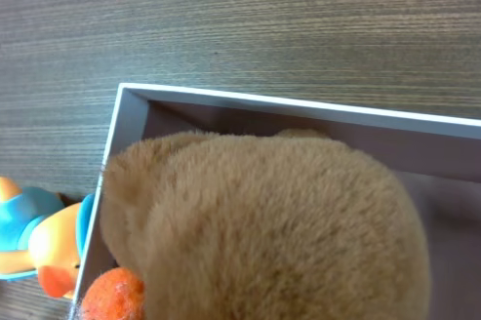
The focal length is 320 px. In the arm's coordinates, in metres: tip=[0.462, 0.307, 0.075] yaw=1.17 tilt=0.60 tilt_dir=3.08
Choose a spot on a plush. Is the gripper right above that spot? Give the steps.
Plush: pixel (262, 227)
Going straight down, the gripper lands at: (268, 290)
Gap right in the image ≈ 0.008 m
Gap up in the image ≈ 0.021 m
Image right, in the arm's axes = (cos(yaw), sin(yaw)) = (cos(1.17), sin(1.17)) = (0.390, 0.921)
Image up, in the arm's axes = (-sin(yaw), cos(yaw)) = (-0.921, 0.390)
Move = gap right × image right + gap up × image up = 0.008 × (0.390, 0.921) + 0.021 × (-0.921, 0.390) = (-0.016, 0.016) m
Target = tip + move = (0.462, 0.307) + (-0.016, 0.016) = (0.446, 0.323) m
Length of the move = √((-0.016)² + 0.016²) = 0.023 m
Lined up (within 0.02 m)? 0.023 ≥ 0.02, so no
